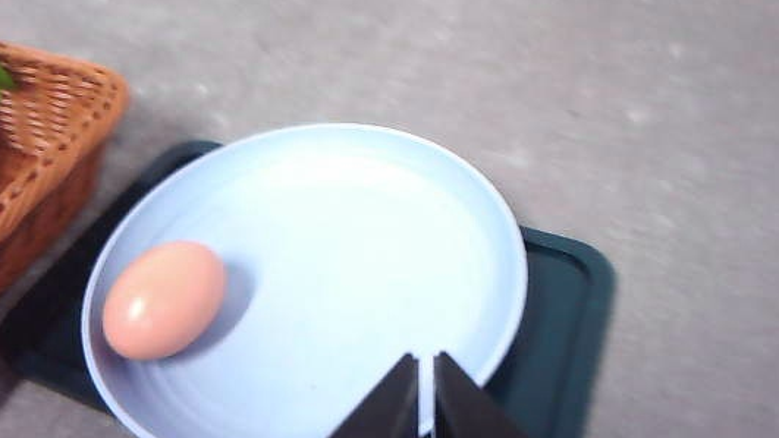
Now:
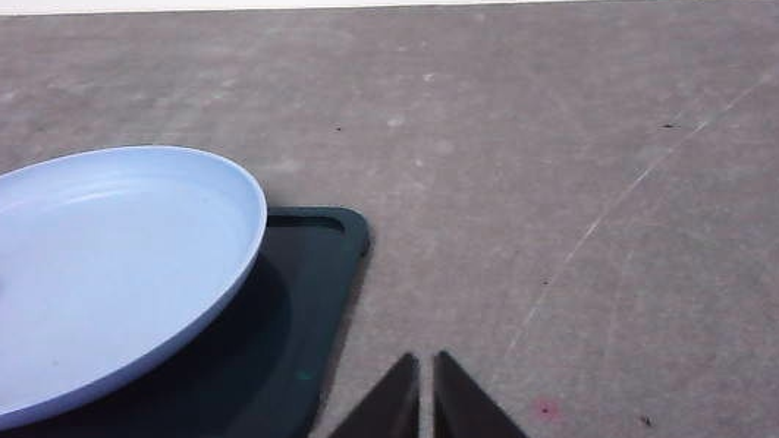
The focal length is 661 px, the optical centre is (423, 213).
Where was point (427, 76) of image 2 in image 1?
[676, 50]
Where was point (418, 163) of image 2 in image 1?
[666, 187]
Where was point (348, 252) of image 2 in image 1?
[595, 311]
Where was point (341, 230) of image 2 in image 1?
[585, 275]
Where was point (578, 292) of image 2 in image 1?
out of view
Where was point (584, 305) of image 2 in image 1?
out of view
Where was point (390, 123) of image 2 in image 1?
[633, 117]
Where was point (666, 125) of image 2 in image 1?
out of view
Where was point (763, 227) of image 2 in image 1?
out of view
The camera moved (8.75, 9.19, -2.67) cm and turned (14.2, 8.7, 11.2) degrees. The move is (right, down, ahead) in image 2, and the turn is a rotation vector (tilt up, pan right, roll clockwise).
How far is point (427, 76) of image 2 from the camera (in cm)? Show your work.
Same point in image 1: (676, 50)
Lens distortion: small
Without the rotation = (676, 50) rotated by (-14.2, -8.7, -11.2) degrees = (542, 187)
Shift in x = 542 - 427 = 115 px
Pixels from centre = 542 - 423 = 119 px
Depth = (focal length * move right - pixels from centre * move ahead) / shift = (661 * 8.75 - 119 * (-2.67)) / 115 = (5783.75 - (-317.73)) / 115 = 6101.48 / 115 = 53.1 cm
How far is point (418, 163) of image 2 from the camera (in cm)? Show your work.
Same point in image 1: (666, 187)
Lens distortion: small
Without the rotation = (666, 187) rotated by (-14.2, -8.7, -11.2) degrees = (566, 313)
Shift in y = 313 - 163 = 150 px
Pixels from centre = 313 - 213 = 100 px
Depth = (focal length * move down - pixels from centre * move ahead) / shift = (661 * 9.19 - 100 * (-2.67)) / 150 = (6074.59 - (-267)) / 150 = 6341.59 / 150 = 42.3 cm
